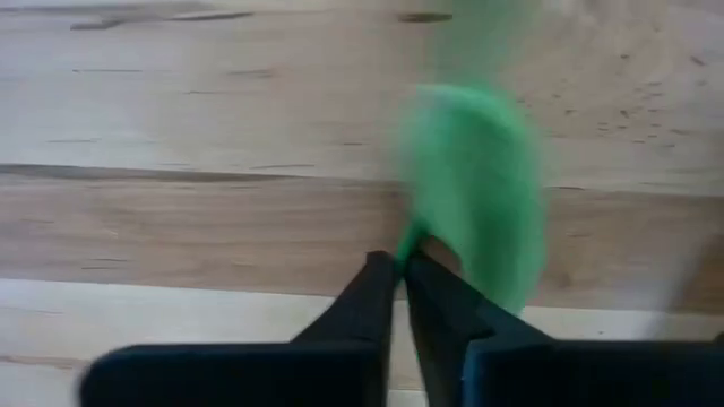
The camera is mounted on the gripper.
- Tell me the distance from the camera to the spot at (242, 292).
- 10.6 centimeters.
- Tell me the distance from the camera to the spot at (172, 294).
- 10.7 centimeters.
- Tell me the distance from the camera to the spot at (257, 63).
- 7.1 centimeters.
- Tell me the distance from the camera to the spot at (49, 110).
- 7.8 centimeters.
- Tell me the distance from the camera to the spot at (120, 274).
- 10.4 centimeters.
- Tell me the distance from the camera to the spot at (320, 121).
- 7.7 centimeters.
